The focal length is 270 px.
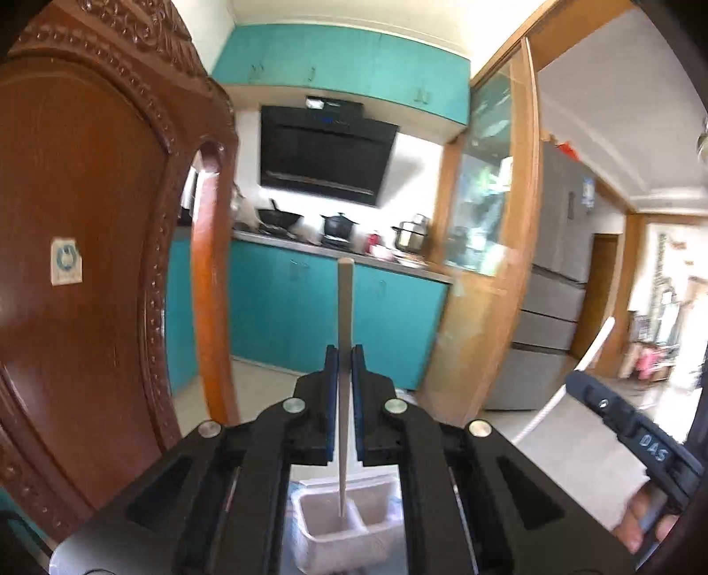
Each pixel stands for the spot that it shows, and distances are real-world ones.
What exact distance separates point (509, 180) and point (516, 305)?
1.787 feet

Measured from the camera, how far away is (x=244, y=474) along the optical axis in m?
0.045

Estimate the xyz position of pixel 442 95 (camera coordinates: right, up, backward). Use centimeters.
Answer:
(61.6, 117.9, -129.2)

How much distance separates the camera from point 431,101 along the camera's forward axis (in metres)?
1.298

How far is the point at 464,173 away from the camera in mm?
1447

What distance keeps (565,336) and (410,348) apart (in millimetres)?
1079

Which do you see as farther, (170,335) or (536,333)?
(536,333)

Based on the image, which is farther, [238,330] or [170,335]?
[238,330]

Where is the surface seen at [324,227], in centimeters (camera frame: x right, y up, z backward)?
(-11.2, 34.4, -155.9)

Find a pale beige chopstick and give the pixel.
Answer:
(344, 305)

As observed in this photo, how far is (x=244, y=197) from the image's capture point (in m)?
1.648

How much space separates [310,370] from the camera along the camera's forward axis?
1479mm

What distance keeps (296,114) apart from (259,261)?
35.31 inches

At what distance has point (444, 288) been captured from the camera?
1422mm

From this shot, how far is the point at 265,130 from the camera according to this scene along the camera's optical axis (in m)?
1.406

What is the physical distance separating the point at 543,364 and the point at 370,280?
1.236 metres

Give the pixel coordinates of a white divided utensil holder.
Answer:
[310,522]

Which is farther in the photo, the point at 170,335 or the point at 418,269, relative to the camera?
the point at 418,269

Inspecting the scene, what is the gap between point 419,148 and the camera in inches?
67.92
